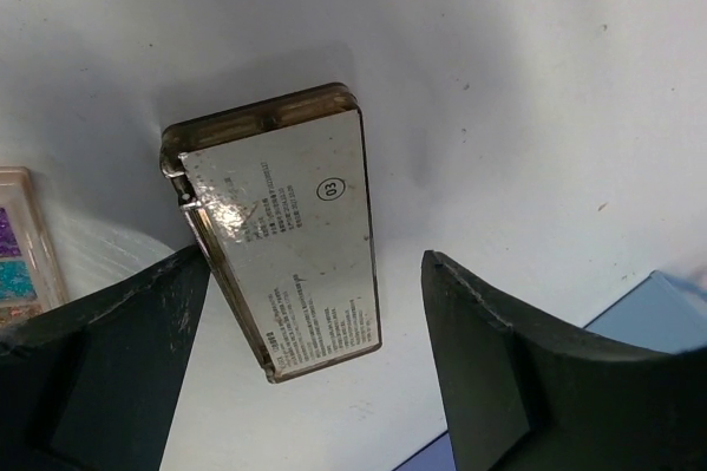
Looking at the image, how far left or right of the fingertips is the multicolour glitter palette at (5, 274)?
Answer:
With respect to the gripper tips, the lateral displacement of the multicolour glitter palette at (5, 274) is 3.3 inches to the left.
